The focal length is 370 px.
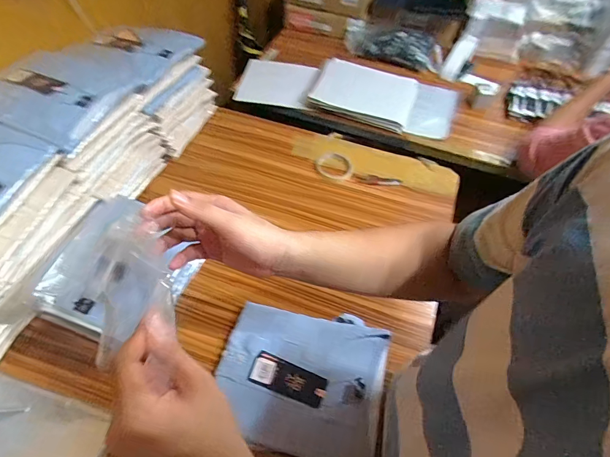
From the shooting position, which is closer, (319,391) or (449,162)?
(319,391)

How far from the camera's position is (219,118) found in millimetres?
981

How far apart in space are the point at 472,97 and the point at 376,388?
2.880ft

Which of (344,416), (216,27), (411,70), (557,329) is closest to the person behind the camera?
(557,329)

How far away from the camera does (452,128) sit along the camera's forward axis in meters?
0.999

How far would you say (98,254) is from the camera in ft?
2.067

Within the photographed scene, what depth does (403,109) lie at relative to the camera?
46.00 inches

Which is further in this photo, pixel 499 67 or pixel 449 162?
pixel 499 67

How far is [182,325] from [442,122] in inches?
31.87

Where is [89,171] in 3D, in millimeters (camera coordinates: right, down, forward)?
(-387, -101, 652)

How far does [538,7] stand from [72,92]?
1.279 metres

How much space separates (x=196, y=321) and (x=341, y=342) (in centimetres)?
25.7

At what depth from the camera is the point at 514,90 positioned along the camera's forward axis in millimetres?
1055

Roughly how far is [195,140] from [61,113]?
1.121ft

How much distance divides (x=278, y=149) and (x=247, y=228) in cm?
58.3

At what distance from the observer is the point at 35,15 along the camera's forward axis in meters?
0.748

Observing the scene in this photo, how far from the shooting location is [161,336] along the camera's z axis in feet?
0.954

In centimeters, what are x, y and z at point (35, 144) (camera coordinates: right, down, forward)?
(-42.3, -13.1, 57.0)

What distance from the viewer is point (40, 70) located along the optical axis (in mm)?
668

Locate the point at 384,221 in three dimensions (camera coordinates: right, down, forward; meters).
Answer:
(0.170, -0.014, 0.796)

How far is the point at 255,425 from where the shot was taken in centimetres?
53.7

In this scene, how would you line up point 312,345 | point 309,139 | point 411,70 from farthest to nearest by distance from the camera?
point 411,70
point 309,139
point 312,345

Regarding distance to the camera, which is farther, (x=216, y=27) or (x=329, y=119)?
(x=216, y=27)
